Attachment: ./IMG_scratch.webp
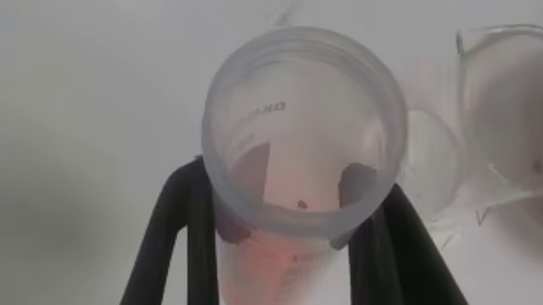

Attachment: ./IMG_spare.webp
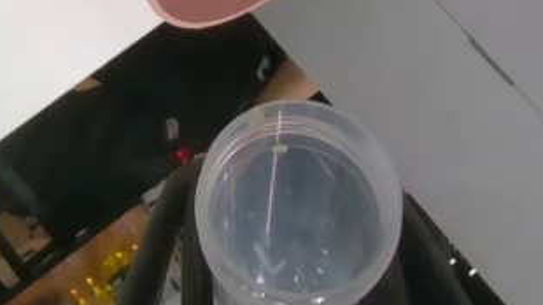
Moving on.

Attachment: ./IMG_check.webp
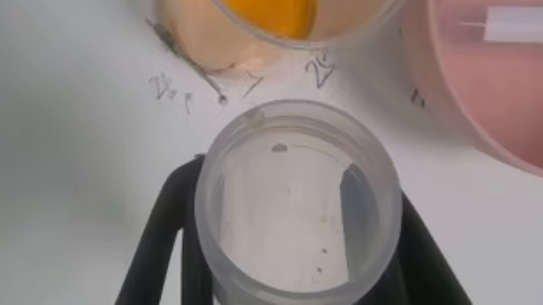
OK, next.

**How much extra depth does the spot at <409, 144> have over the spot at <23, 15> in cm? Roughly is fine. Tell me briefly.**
Around 5cm deeper.

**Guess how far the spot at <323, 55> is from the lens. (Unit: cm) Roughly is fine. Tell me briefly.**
Looks like 29cm.

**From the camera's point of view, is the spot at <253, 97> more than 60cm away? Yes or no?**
no

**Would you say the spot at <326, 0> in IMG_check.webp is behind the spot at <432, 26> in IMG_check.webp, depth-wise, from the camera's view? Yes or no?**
yes

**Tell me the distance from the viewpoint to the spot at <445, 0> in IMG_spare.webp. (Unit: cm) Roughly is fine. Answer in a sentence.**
It's roughly 43cm from the lens.

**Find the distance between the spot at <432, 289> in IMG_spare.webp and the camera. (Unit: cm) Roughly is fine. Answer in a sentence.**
It's roughly 9cm from the lens.

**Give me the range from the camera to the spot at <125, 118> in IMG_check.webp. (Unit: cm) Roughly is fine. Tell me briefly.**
Depth: 27cm.

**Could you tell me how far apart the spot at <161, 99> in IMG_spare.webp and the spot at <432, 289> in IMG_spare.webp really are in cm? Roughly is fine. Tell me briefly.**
Looks like 97cm.

